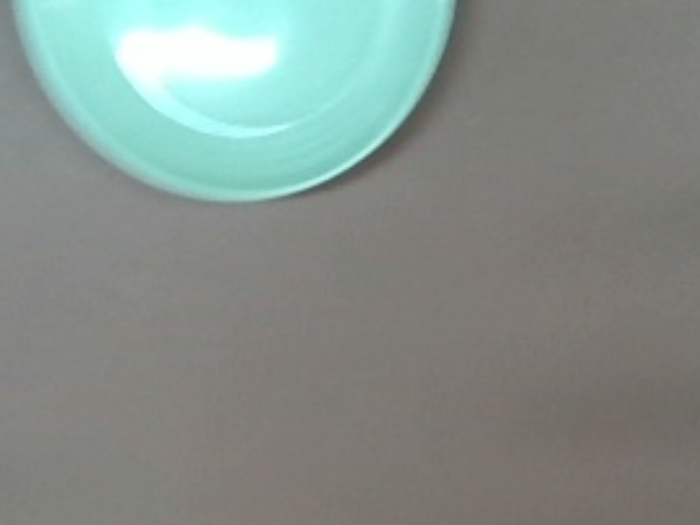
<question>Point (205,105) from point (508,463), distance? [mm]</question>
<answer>239 mm</answer>
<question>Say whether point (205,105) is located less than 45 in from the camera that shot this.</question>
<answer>yes</answer>
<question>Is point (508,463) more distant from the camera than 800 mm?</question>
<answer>no</answer>
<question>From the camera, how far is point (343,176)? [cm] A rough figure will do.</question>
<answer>52 cm</answer>
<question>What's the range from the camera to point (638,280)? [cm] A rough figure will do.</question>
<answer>51 cm</answer>
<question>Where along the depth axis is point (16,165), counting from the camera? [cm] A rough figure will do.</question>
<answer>53 cm</answer>
